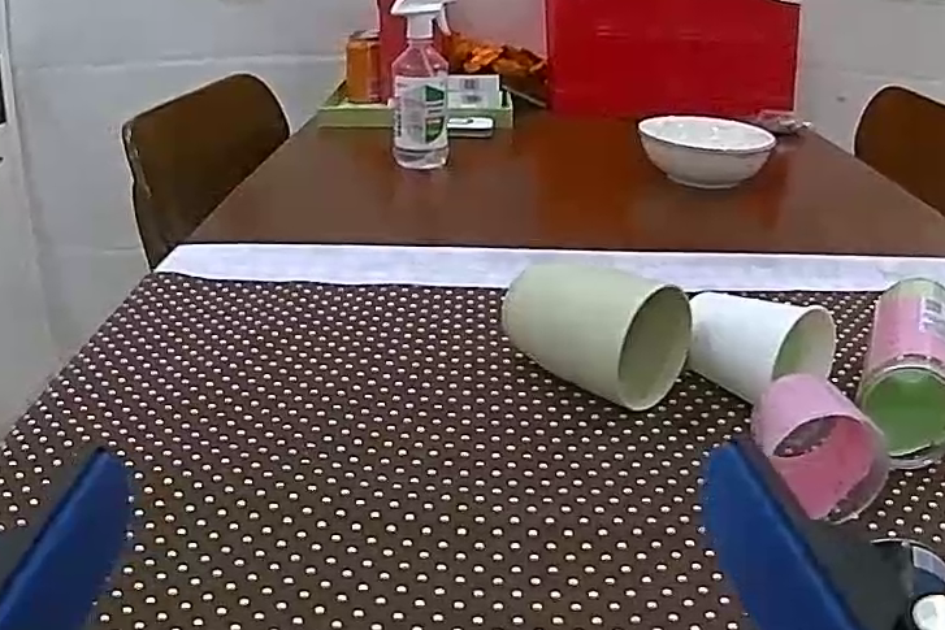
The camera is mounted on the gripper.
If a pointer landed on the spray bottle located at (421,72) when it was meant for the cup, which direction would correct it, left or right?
right

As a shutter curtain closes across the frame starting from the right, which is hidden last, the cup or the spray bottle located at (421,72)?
the spray bottle

